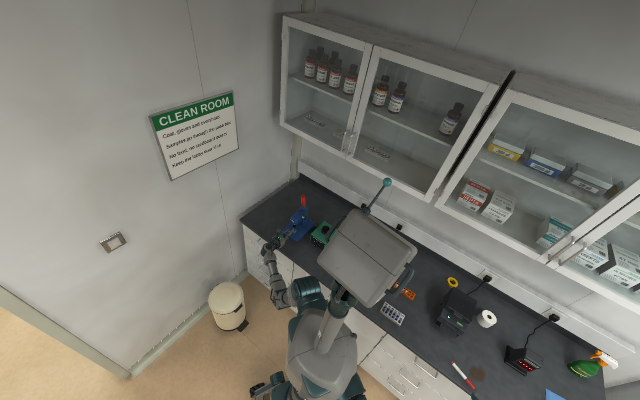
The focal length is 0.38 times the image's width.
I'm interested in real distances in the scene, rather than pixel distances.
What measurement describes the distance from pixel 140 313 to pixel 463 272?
210.0cm

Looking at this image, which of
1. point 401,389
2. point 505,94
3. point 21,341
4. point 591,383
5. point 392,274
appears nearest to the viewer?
point 392,274

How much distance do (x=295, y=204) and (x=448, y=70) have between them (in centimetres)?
136.2

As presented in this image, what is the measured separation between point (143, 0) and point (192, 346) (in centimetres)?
215.6

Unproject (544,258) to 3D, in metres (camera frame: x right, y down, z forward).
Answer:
(0.942, 0.246, 1.092)

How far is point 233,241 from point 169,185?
0.851 metres

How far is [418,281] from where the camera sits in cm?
168.5

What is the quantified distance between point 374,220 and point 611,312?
172.1 cm

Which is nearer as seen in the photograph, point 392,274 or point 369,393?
point 392,274

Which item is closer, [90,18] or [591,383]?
[90,18]

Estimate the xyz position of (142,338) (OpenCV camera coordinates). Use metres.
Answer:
(-1.199, 0.936, 1.758)

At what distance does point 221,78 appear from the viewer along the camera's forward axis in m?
1.260

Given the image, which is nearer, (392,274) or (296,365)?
(392,274)

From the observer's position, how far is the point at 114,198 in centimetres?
113.1

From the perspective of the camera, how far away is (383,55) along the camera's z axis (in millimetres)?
1062

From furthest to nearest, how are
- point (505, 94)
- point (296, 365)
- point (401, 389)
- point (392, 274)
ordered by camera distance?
point (401, 389) → point (505, 94) → point (296, 365) → point (392, 274)

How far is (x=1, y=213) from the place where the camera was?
85.4 cm

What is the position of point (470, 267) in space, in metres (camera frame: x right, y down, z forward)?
(0.960, 0.430, 1.659)

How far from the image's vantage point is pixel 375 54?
1079 mm

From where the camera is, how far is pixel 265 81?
4.916ft

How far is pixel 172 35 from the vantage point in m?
0.998

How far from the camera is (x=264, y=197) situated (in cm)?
211.6

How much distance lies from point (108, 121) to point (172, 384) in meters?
1.815
